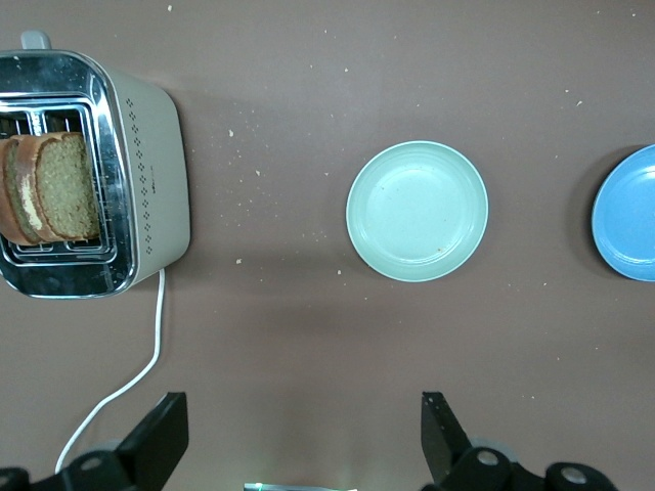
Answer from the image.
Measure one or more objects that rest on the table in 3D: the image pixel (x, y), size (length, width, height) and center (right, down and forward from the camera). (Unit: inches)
- mint green plate: [416, 212]; [7.6, 7.6, 0.7]; [5.0, -1.8, 22.4] in

